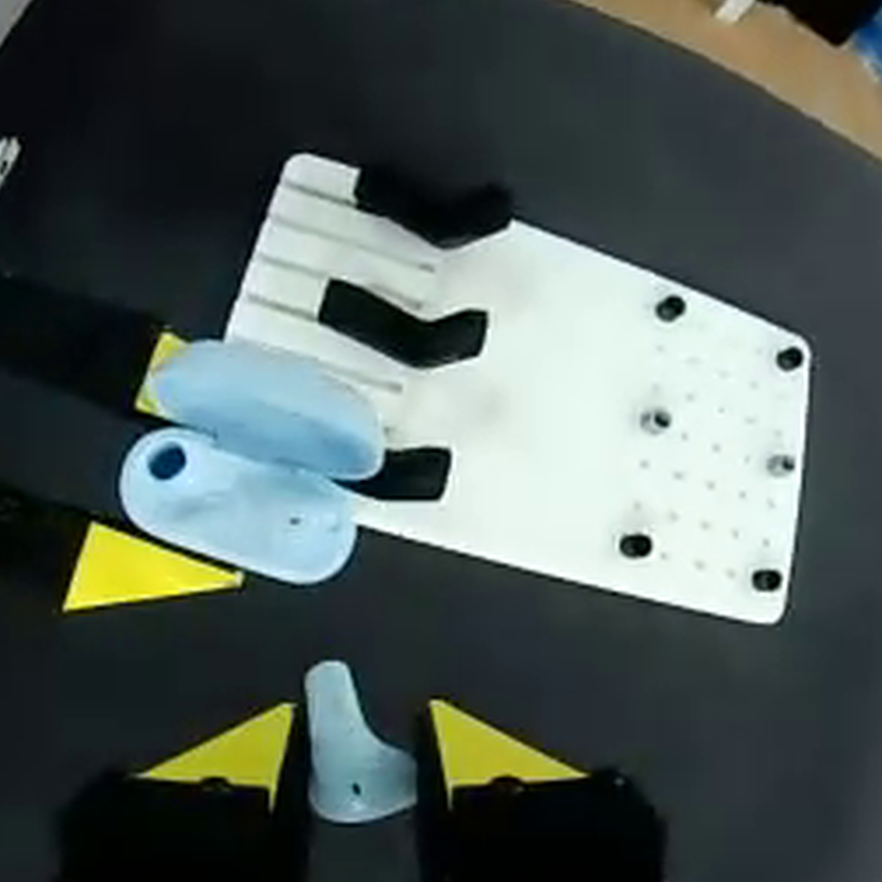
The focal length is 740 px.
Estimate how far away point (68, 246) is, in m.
0.311
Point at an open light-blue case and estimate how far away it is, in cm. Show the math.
Location: (239, 470)
Endpoints: (221, 559), (286, 356)
Size in pixels = sqrt((286 - 221)**2 + (559 - 356)**2) = 213 px
True size ~ 4.3 cm
Distance from the camera = focal length * true size / size in pixels = 740 * 4.3 / 213 = 14.9 cm
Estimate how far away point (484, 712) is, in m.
0.305
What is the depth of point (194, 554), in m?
0.154
